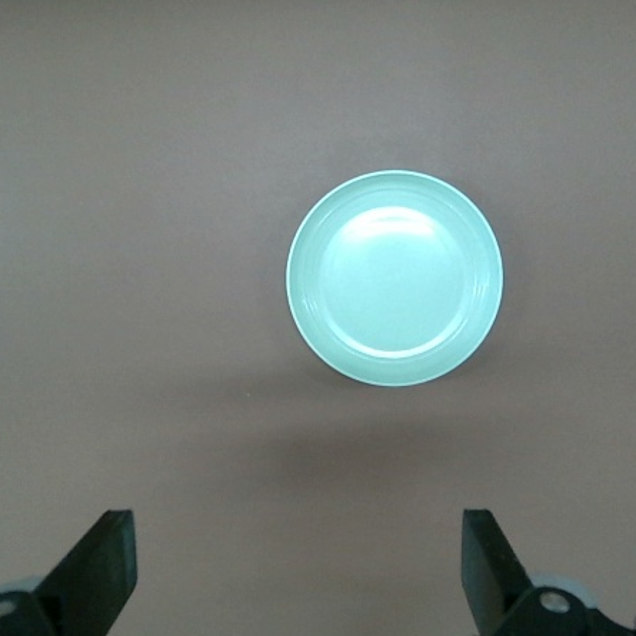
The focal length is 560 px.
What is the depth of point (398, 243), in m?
0.52
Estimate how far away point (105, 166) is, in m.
0.53
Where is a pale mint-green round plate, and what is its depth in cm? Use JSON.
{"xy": [395, 259], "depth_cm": 52.5}
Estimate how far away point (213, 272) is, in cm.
53.8
